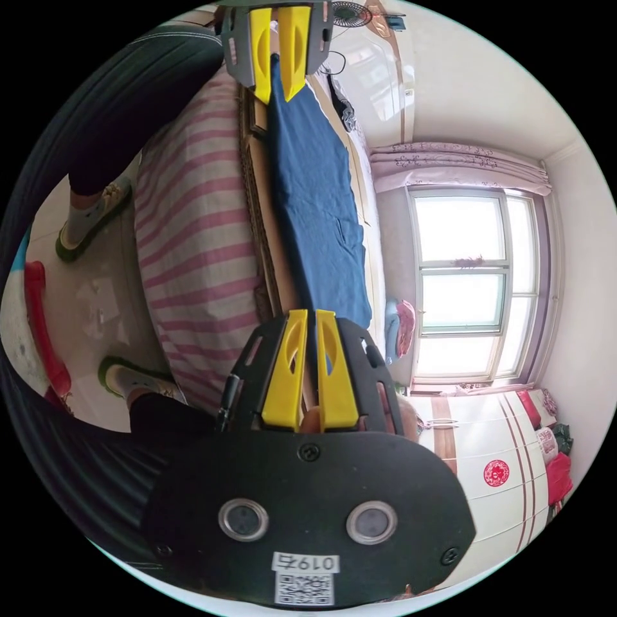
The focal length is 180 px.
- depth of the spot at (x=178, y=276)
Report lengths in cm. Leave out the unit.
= 26.3
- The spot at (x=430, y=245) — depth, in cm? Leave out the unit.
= 266.9
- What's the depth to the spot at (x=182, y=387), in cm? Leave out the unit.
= 41.3
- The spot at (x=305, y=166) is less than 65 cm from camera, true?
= Yes.
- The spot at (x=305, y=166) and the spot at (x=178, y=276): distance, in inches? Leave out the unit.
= 11.7
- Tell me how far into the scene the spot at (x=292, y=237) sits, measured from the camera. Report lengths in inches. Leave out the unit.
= 9.6
